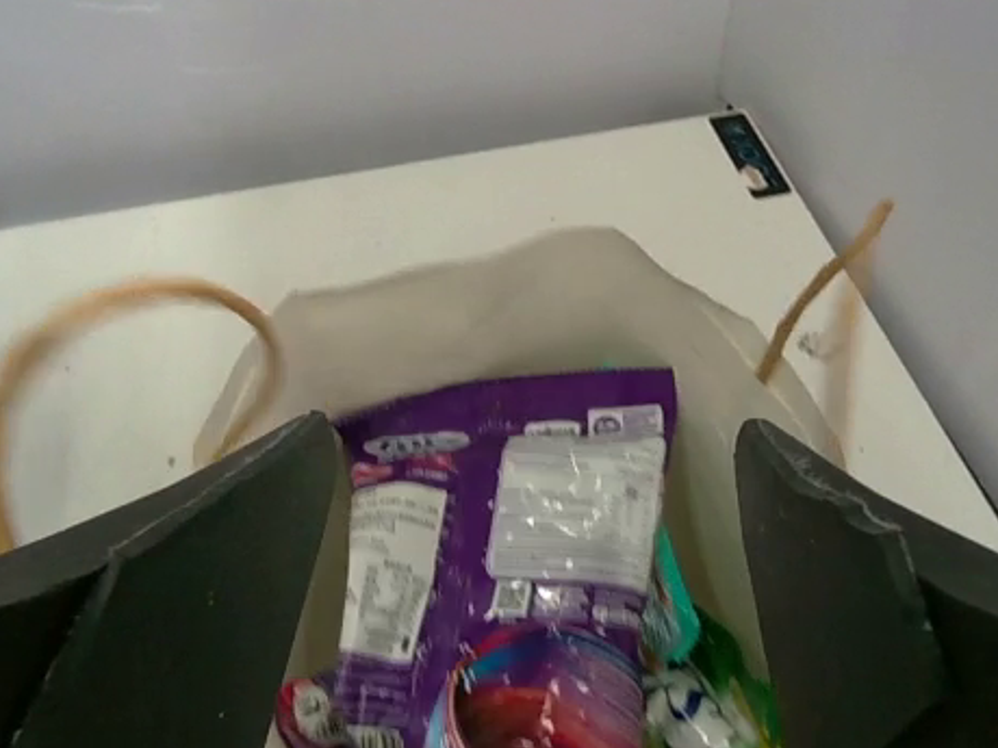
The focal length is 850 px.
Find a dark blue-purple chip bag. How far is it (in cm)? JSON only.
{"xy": [478, 710], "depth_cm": 25.7}
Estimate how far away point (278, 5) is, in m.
0.63
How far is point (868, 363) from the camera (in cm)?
59.2
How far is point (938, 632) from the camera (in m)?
0.07
